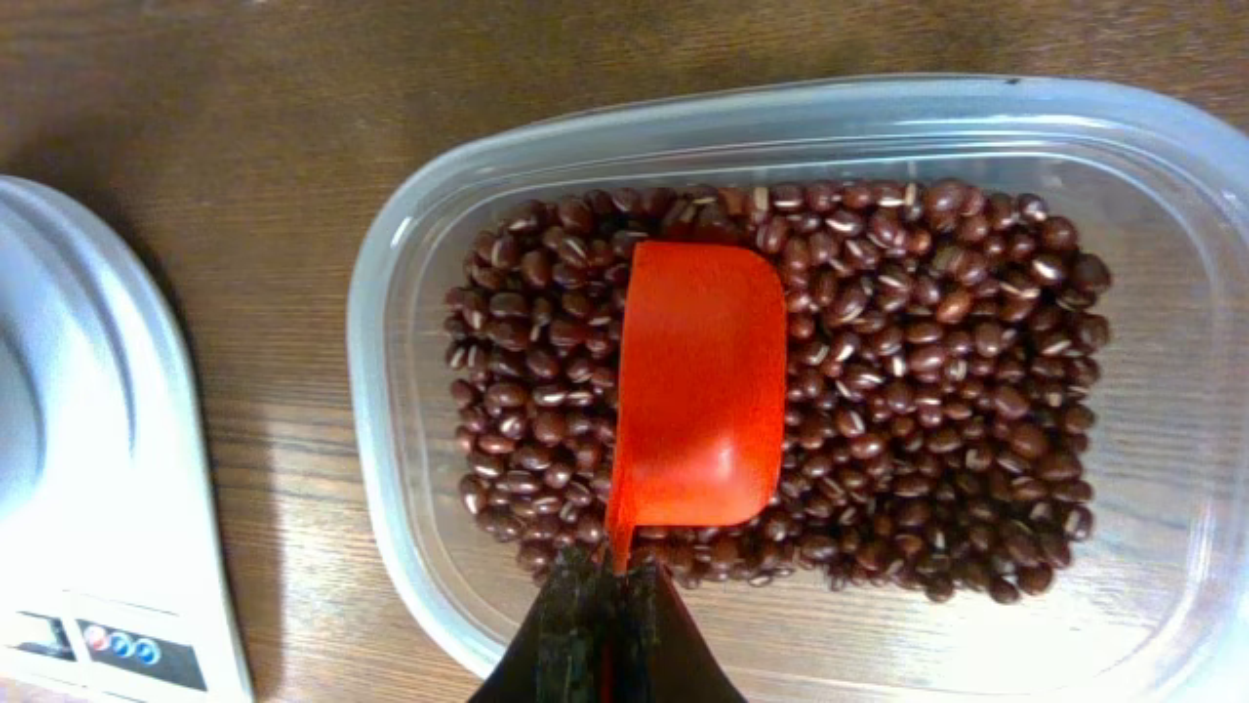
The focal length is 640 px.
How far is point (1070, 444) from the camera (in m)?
0.131
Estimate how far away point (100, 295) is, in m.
0.213
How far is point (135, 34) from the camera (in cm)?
22.4
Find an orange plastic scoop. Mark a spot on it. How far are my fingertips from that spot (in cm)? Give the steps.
Where the fingertips would meet: at (617, 583), depth ≈ 9.5 cm
Orange plastic scoop: at (699, 422), depth ≈ 11.4 cm
Forward = object depth - fingertip depth = 11.4 - 9.5 = 1.9 cm
Right of the fingertips ≈ 1.5 cm
Down from the fingertips ≈ -2.2 cm
Straight-line distance = √(forward² + right² + down²) = √(1.9² + 1.5² + (-2.2)²) = 3.3 cm
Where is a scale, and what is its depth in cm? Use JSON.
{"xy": [120, 633], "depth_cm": 25.7}
